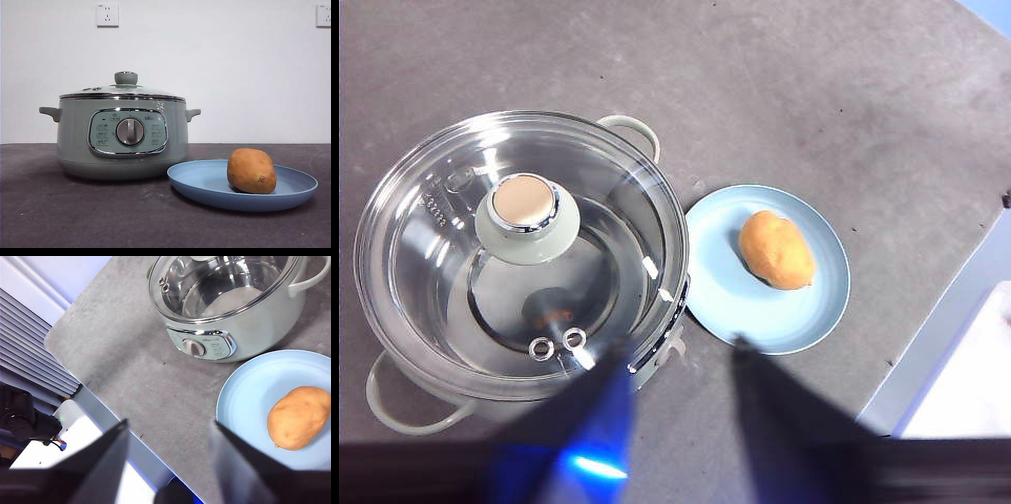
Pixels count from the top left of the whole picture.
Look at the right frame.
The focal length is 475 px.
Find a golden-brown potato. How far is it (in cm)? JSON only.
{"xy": [776, 249], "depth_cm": 49.9}
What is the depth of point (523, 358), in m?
0.43
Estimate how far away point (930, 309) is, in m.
0.56
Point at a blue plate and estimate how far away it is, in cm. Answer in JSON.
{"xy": [801, 315], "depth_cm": 52.5}
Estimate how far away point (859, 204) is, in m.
0.60
